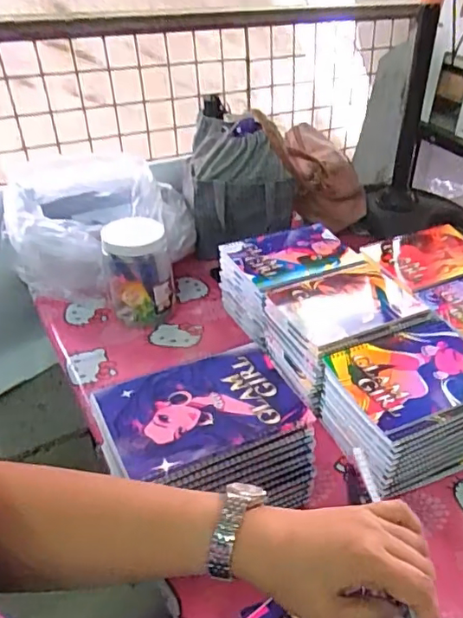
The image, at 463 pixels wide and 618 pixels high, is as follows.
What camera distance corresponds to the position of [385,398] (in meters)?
0.629

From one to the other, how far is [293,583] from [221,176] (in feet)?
2.738

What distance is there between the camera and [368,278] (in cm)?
84.3

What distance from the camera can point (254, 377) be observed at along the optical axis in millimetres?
634

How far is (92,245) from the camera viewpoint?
925mm

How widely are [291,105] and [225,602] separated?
3.437 feet

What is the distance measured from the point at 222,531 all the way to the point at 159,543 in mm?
42

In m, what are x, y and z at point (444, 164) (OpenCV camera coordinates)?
(0.607, -0.398, 1.504)

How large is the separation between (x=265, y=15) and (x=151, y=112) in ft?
0.904

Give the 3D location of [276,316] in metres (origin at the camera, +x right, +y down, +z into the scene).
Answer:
(0.072, 0.015, 0.793)

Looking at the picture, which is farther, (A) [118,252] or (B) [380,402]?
(A) [118,252]

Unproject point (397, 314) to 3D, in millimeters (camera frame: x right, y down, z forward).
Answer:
(245, 11, 765)

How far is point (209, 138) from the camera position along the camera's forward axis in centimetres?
110.5

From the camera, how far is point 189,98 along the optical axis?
1.095 m

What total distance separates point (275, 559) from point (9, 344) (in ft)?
2.940

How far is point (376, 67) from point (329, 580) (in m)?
1.274

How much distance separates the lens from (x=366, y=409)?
2.035 feet

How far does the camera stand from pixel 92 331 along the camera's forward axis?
0.953 meters

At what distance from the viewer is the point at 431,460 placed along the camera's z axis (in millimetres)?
627
